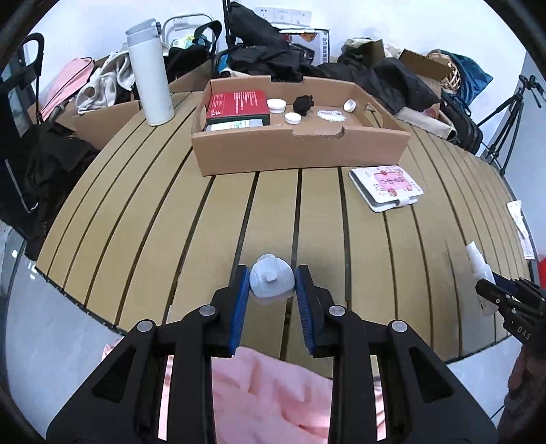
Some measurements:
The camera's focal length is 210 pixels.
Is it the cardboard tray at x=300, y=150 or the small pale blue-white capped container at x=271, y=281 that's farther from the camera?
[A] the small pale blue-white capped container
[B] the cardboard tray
[B]
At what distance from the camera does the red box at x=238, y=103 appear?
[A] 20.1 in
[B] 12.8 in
[B]
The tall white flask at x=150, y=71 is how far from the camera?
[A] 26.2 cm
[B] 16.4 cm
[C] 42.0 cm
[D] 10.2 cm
[A]
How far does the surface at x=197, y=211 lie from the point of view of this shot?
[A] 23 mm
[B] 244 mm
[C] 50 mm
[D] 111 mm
[B]
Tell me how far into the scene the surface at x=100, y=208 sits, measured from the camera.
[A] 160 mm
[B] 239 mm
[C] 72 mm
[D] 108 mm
[B]
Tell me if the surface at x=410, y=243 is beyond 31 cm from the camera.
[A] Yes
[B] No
[B]
